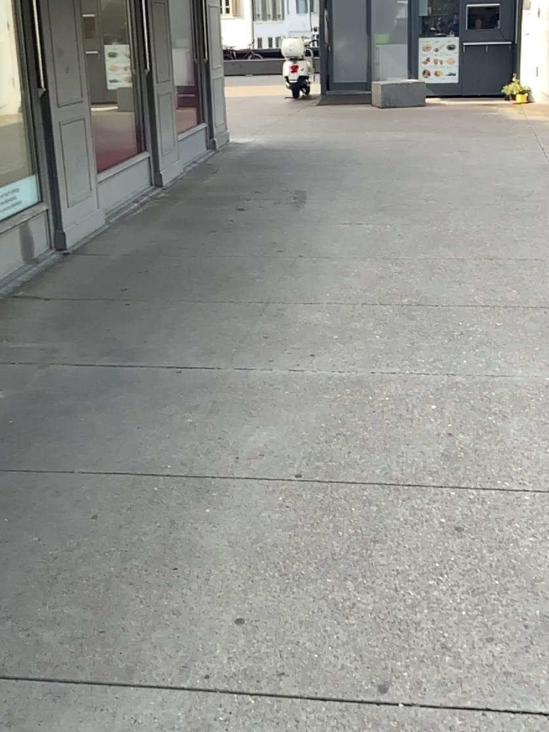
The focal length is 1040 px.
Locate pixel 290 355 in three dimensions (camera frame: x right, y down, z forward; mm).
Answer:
(74, -45, 4684)

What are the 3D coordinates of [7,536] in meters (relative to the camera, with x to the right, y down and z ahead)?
(-0.79, 0.50, 3.16)

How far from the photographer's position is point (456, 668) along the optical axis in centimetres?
245

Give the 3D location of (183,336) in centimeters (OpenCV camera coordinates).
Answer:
(-44, -14, 502)

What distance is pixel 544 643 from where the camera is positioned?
8.30ft

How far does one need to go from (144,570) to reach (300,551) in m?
0.44

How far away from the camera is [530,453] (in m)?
3.60

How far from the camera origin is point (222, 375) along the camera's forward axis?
14.7 feet

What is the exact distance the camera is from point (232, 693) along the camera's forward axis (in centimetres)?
240

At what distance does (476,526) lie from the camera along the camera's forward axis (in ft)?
10.2

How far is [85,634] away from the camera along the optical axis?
265 centimetres

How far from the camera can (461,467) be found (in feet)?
11.5

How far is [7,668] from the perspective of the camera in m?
2.52

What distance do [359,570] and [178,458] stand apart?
3.24ft
